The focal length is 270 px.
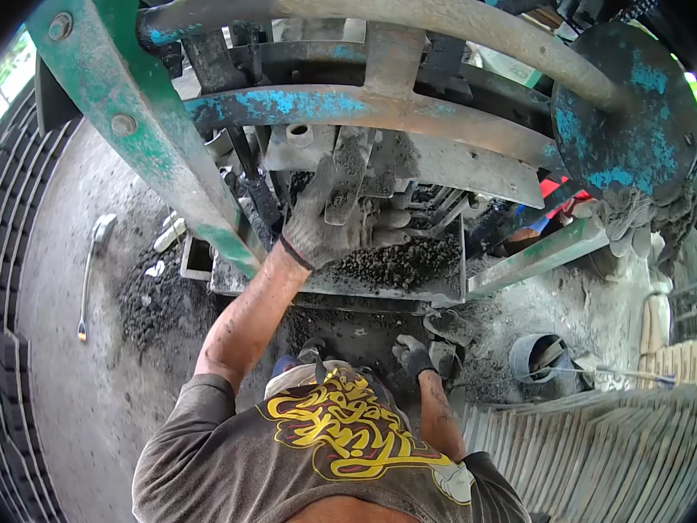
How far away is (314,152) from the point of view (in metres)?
0.368

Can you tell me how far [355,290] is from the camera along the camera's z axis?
765 mm

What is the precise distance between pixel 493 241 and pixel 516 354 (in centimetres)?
73.1

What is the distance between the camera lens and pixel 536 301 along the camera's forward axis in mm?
1424

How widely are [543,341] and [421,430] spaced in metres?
1.123

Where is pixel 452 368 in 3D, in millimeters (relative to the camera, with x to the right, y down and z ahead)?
(559, 565, 1276)

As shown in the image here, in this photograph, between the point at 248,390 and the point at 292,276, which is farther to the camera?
the point at 248,390

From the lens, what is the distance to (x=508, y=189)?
379mm

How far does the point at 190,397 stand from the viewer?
246 mm

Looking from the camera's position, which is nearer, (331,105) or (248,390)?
(331,105)

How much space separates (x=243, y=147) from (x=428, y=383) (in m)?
0.652

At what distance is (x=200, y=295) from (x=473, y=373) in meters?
1.591

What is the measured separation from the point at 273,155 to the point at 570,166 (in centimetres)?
40.2

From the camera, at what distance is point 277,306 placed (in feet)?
1.207

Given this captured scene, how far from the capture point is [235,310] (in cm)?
35.3

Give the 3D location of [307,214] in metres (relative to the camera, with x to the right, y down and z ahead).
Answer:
(-0.053, -0.060, 0.335)

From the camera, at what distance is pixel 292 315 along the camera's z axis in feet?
4.513

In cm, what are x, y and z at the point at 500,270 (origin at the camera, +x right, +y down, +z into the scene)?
(39.2, 1.9, 61.2)

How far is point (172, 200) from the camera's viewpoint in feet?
0.994

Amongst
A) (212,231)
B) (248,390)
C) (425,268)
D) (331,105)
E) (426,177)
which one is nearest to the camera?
(331,105)

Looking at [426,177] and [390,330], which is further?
[390,330]

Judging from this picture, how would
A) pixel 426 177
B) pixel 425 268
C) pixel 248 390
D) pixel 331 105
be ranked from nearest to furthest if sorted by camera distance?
pixel 331 105, pixel 426 177, pixel 425 268, pixel 248 390

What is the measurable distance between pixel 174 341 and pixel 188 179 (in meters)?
1.422
